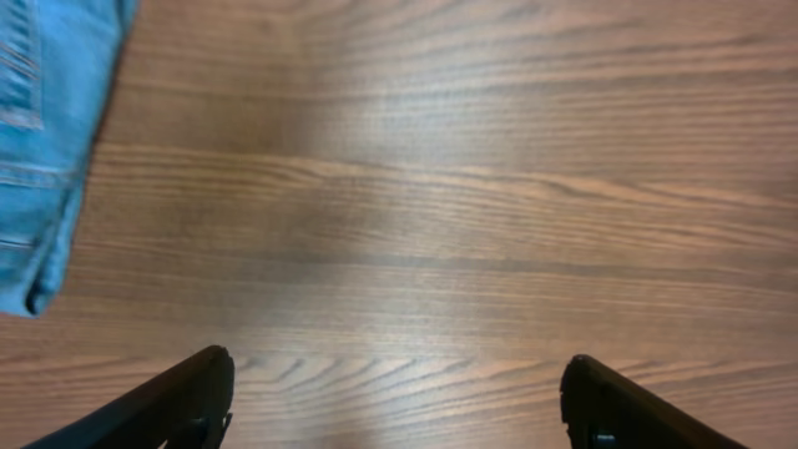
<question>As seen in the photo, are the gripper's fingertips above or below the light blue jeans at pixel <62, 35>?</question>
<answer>below</answer>
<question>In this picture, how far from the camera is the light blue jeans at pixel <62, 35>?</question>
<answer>8.9 inches</answer>
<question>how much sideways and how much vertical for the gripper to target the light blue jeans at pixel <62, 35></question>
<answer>left: 7.5 inches / up: 2.7 inches</answer>
